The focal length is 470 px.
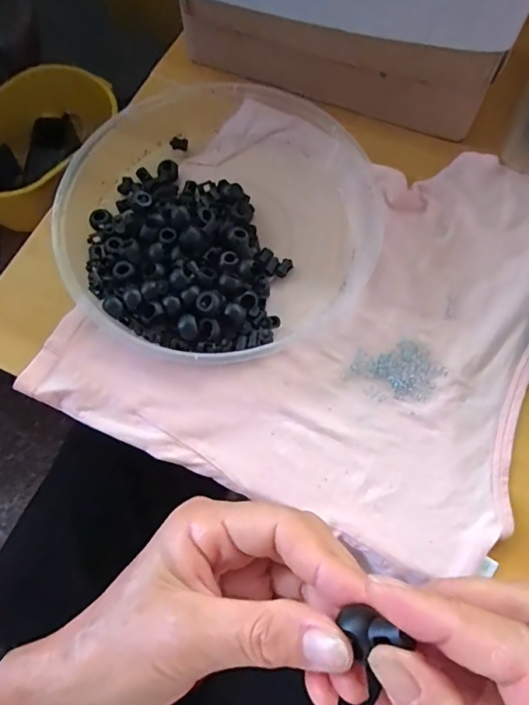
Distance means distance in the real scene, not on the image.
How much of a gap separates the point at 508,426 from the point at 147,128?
0.362 m

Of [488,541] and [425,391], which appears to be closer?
[488,541]

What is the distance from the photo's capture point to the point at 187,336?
0.322 meters

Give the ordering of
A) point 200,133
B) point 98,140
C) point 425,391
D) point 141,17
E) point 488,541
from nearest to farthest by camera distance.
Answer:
point 488,541 < point 425,391 < point 98,140 < point 200,133 < point 141,17

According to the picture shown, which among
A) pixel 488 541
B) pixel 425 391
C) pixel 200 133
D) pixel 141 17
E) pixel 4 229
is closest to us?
pixel 488 541

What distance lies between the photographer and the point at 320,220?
1.225ft

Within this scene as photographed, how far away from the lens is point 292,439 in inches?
12.58

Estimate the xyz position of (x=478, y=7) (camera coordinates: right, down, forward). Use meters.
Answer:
(0.161, -0.261, 0.353)

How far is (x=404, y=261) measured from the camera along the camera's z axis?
0.365 metres

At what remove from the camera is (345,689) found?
0.160 metres

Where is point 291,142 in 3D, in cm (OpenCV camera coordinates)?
(2.3, -17.9, 39.7)

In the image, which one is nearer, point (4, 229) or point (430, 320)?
point (430, 320)

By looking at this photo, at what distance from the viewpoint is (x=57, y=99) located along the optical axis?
0.678 meters

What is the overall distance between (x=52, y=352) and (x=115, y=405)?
0.206ft

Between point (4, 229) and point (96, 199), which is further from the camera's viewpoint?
point (4, 229)

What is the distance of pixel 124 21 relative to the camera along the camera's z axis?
76.5 centimetres

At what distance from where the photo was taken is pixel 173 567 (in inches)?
7.27

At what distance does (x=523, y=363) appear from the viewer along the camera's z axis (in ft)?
1.099

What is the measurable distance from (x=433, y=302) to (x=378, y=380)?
7.9cm

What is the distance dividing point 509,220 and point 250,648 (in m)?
0.357

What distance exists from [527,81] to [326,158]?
175 millimetres

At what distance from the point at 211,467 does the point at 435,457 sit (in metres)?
0.150

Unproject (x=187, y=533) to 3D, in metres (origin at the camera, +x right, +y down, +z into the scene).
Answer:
(-0.031, 0.073, 0.188)
